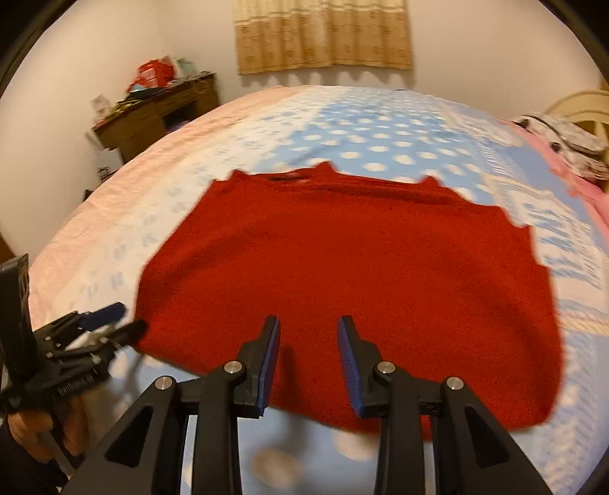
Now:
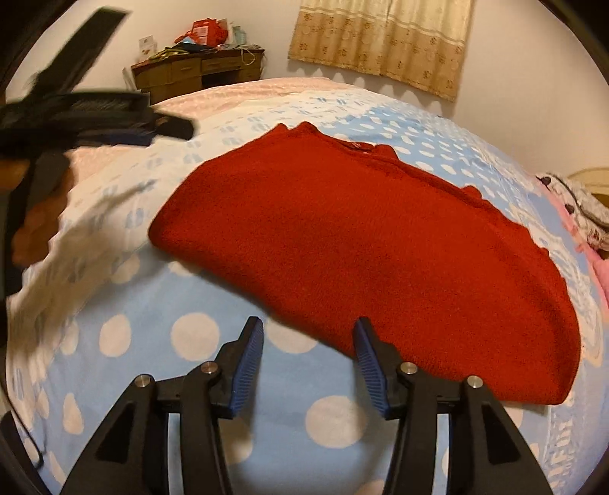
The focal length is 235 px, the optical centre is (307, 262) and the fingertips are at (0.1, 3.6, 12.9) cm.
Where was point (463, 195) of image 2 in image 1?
[415, 195]
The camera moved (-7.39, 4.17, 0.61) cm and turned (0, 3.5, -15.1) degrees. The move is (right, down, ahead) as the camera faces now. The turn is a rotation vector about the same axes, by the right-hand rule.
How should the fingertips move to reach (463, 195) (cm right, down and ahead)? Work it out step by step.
Match in image 1: (415, 195)
Lens distortion: too large to triangulate
Depth: about 23.7 cm
Right of the camera: about 19.6 cm
Down from the camera: about -8.3 cm
From the fingertips = (right, down, depth) - fingertips = (19.6, -8.3, 23.7) - (0.1, 3.6, 12.9) = (19.5, -11.9, 10.8) cm
Between the fingers? no
